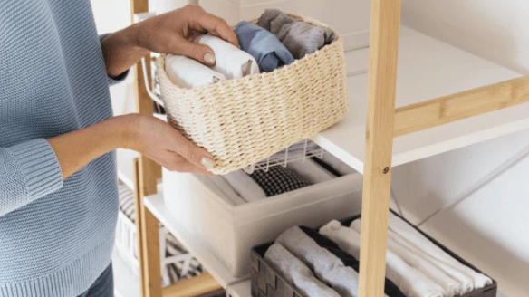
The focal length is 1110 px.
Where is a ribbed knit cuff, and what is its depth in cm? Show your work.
Location: (38, 167)
Endpoints: (28, 141), (48, 193)
Size in pixels = √((48 − 28)² + (193 − 141)²) = 56 px
Real size ≈ 8.6 cm
Depth = focal length × real size / size in pixels = 1110 × 8.6 / 56 = 170.5 cm
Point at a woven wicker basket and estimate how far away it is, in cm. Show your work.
Location: (261, 107)
Endpoints: (174, 127), (344, 85)
Size in pixels = √((344 − 174)² + (127 − 85)²) = 175 px
Real size ≈ 27.5 cm
Depth = focal length × real size / size in pixels = 1110 × 27.5 / 175 = 174.4 cm
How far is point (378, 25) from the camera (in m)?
1.541
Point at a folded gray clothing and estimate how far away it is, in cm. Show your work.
Location: (295, 33)
Endpoints: (259, 18), (328, 43)
Size in pixels = √((328 − 259)² + (43 − 18)²) = 73 px
Real size ≈ 11.9 cm
Depth = focal length × real size / size in pixels = 1110 × 11.9 / 73 = 180.9 cm
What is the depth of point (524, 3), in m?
1.961
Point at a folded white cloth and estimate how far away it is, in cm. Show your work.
Location: (437, 254)
Endpoints: (389, 221), (484, 286)
Size in pixels = √((484 − 389)² + (286 − 221)²) = 115 px
Real size ≈ 21.0 cm
Depth = focal length × real size / size in pixels = 1110 × 21.0 / 115 = 202.7 cm
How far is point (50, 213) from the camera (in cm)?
185.3
